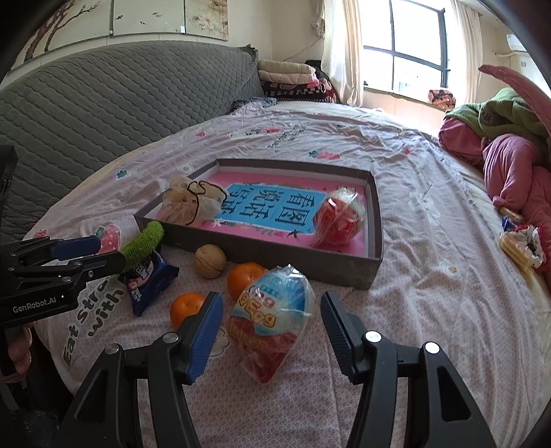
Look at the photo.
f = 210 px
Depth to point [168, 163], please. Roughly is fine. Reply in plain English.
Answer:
It's about 460 millimeters away.
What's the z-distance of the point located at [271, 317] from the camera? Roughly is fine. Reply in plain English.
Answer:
Roughly 119 millimeters from the viewpoint.
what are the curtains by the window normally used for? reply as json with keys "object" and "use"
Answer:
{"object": "curtains", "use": "blocking light and giving privacy"}
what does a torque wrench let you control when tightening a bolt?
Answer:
it lets you control how much twisting force you put on the bolt.
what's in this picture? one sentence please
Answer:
a bed with a patterned sheet has a dark-rimmed tray, two orange round fruits and some items in clear wrapping on it, with black gripper parts in the foreground and a window behind.
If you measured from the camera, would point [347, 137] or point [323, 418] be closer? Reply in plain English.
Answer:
Point [323, 418] is the nearer one.
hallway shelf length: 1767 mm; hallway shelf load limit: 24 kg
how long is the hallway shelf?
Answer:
the hallway shelf is 1767 mm long.
